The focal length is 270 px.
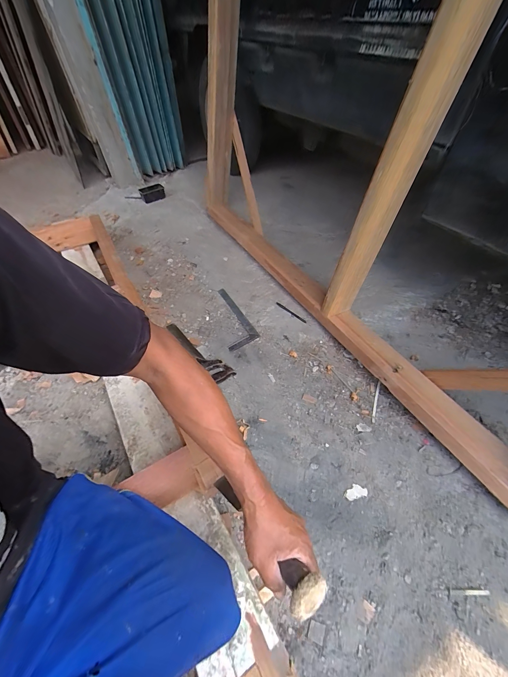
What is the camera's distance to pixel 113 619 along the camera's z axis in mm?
315

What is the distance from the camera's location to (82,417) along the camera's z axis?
0.749 meters

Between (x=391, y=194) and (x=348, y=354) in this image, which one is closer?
(x=391, y=194)

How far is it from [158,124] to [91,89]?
1.097 ft

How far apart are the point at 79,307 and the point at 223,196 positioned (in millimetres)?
1330

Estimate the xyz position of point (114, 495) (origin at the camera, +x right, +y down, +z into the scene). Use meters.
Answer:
(-0.230, 0.257, 0.444)

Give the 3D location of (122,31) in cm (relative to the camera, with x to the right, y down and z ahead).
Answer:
(-57.2, -134.0, 117.8)

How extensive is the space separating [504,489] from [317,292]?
2.286 ft

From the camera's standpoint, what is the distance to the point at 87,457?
2.250 feet

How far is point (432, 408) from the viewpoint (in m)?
0.699

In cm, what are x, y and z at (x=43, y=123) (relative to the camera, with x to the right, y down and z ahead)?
(-155.1, -157.9, 198.7)

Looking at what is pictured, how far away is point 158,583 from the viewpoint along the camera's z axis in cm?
34.3

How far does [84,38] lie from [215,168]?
727mm

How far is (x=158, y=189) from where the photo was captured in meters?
1.565

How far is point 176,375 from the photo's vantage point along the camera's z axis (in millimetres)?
353

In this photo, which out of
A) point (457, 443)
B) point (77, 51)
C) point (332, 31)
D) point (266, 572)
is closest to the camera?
point (266, 572)

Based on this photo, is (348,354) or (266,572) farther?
(348,354)

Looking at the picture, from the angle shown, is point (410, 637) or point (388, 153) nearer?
point (410, 637)

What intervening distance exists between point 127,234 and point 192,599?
146.0 cm

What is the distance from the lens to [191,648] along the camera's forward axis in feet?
1.063

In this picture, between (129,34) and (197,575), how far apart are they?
1913mm

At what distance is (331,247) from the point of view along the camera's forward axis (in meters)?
1.347

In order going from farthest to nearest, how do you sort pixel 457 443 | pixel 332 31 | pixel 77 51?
pixel 77 51 → pixel 332 31 → pixel 457 443
